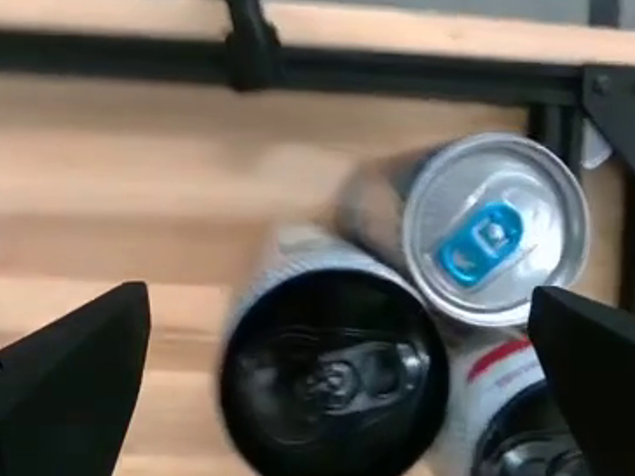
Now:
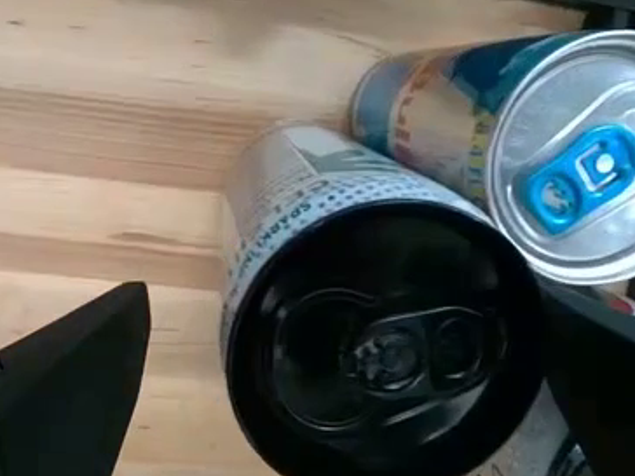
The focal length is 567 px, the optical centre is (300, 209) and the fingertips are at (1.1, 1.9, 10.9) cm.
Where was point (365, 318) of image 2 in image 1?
[314, 355]
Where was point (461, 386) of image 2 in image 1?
[391, 403]
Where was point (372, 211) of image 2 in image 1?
[310, 278]
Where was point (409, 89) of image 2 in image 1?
[369, 187]
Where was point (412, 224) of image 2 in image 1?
[344, 286]
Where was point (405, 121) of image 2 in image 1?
[366, 212]
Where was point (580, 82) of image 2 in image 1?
[468, 174]
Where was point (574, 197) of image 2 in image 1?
[478, 259]
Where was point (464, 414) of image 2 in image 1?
[398, 426]
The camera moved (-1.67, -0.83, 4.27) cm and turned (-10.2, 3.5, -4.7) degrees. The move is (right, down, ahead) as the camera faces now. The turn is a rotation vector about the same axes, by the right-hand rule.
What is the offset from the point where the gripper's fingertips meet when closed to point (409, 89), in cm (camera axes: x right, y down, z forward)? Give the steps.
Match in image 1: (369, 187)
Lens distortion: small
Without the rotation = (369, 187) rotated by (10.2, -3.5, 4.7) degrees = (341, 89)
Shift in x = 341 − 409 = -68 px
Pixels from centre = 341 − 300 = 41 px
Depth = (focal length × move right − pixels from centre × move ahead) / shift = (567 × (-1.67) − 41 × 4.27) / (-68) = (-946.89 − 175.07) / (-68) = -1121.96 / (-68) = 16.5 cm
Right of the camera = (x − centre x) × depth / focal length = (409 − 300) × 16.5 / 567 = 3.2 cm
Down from the camera = (y − centre y) × depth / focal length = (89 − 209) × 16.5 / 567 = -3.5 cm
Offset = (right, down, depth) − fingertips = (3.2, -3.5, 16.5) − (1.1, 1.9, 10.9) = (2.1, -5.4, 5.6) cm
Between the fingers? no
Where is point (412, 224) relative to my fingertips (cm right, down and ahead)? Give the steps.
Match in image 1: (344, 286)
Lens distortion: small
Without the rotation = (344, 286) rotated by (10.2, -3.5, 4.7) degrees = (307, 186)
Shift in x = 307 − 412 = -105 px
Pixels from centre = 307 − 300 = 7 px
Depth = (focal length × move right − pixels from centre × move ahead) / shift = (567 × (-1.67) − 7 × 4.27) / (-105) = (-946.89 − 29.89) / (-105) = -976.78 / (-105) = 9.3 cm
Right of the camera = (x − centre x) × depth / focal length = (412 − 300) × 9.3 / 567 = 1.8 cm
Down from the camera = (y − centre y) × depth / focal length = (224 − 209) × 9.3 / 567 = 0.2 cm
Offset = (right, down, depth) − fingertips = (1.8, 0.2, 9.3) − (1.1, 1.9, 10.9) = (0.7, -1.7, -1.6) cm
Between the fingers? no
